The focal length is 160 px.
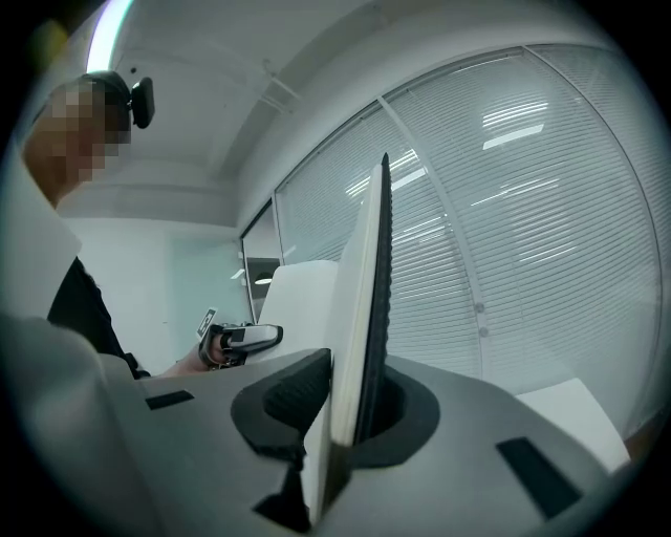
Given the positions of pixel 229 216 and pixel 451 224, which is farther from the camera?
pixel 229 216

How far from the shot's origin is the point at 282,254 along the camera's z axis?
1.312 meters

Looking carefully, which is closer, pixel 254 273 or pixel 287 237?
pixel 287 237

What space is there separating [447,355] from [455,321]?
171 millimetres

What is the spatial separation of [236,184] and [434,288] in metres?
2.853

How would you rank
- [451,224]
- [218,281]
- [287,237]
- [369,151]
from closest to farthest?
1. [451,224]
2. [369,151]
3. [287,237]
4. [218,281]

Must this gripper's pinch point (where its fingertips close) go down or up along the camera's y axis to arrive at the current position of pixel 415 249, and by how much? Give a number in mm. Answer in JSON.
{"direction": "up", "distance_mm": 139}

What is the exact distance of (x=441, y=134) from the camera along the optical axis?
0.571 meters

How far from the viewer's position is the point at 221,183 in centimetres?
194.2

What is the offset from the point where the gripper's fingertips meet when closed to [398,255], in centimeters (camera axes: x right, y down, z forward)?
(31.3, -11.2, 63.5)

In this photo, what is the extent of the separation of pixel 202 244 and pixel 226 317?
38.13 inches

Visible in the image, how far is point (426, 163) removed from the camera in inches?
24.98

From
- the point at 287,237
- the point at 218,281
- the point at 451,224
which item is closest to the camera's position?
the point at 451,224

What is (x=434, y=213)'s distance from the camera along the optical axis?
634mm

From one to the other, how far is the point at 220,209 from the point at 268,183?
3.453 feet

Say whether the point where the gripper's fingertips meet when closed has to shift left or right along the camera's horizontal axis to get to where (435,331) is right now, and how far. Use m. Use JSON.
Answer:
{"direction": "right", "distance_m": 0.461}

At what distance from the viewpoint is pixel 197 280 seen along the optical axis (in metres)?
1.540

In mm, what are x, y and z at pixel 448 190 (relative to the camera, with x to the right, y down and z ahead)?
(504, -348, 585)

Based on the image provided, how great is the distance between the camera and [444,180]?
23.31 inches

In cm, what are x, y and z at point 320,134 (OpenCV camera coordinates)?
(-12.3, -101.7, 100.0)

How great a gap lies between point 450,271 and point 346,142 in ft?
3.403

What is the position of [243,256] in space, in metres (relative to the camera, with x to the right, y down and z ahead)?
(-1.248, -0.148, 1.952)

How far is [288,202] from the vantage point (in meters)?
1.303

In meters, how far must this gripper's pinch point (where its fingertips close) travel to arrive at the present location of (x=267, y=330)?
0.111

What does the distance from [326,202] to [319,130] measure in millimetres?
640

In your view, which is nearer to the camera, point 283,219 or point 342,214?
point 342,214

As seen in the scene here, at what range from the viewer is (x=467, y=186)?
0.534 metres
